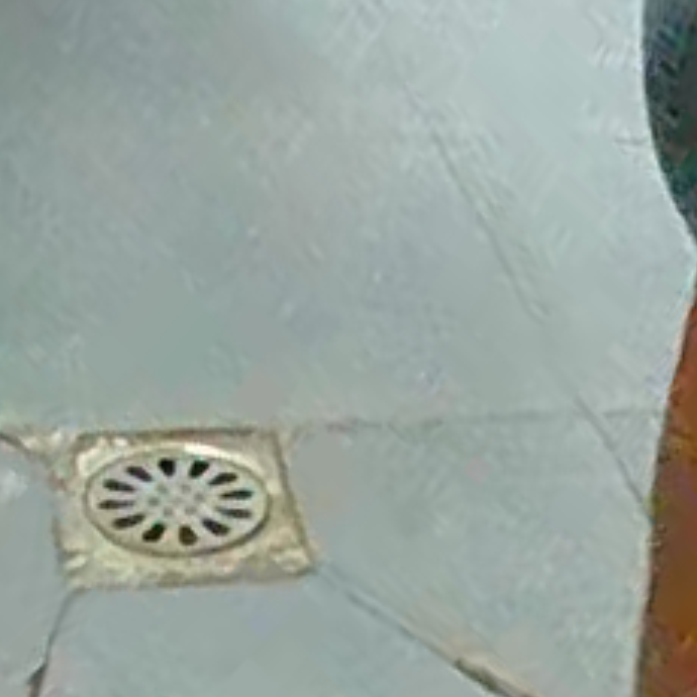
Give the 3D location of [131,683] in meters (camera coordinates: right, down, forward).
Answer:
(-0.082, 0.127, 0.651)

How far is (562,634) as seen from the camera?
2.237 feet

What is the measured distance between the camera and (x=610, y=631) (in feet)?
2.228

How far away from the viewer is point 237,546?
0.730 meters

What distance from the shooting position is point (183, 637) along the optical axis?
26.69 inches

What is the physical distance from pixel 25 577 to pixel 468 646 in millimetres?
178

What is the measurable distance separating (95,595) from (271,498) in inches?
4.00

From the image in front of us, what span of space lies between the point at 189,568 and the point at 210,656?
55 millimetres

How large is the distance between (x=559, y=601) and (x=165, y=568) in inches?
6.30

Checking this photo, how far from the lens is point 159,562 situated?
71.7cm

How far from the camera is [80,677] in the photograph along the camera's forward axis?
2.124ft

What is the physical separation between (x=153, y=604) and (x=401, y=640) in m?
0.100

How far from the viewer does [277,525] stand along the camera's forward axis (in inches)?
29.24

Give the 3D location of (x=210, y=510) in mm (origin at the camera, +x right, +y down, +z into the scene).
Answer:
(-59, 70, 749)

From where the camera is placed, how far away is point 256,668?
0.666 metres

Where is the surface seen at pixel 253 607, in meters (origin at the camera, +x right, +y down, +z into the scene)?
(-0.038, 0.104, 0.699)

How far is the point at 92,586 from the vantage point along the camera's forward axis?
696 millimetres
